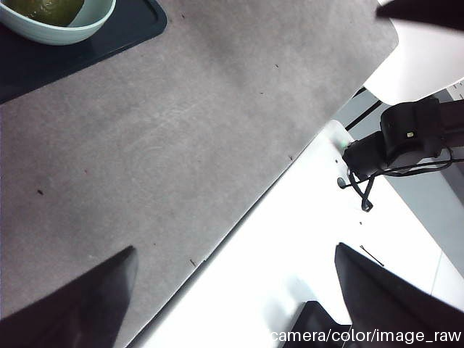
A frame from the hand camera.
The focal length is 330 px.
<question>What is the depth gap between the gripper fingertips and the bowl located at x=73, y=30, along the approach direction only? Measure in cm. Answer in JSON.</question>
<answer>{"value_cm": 22.1}</answer>
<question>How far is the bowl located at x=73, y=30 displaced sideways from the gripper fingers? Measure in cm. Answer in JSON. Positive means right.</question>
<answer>{"right_cm": -14.9}</answer>
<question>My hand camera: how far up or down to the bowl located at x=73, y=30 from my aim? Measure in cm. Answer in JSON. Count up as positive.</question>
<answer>{"up_cm": 8.9}</answer>
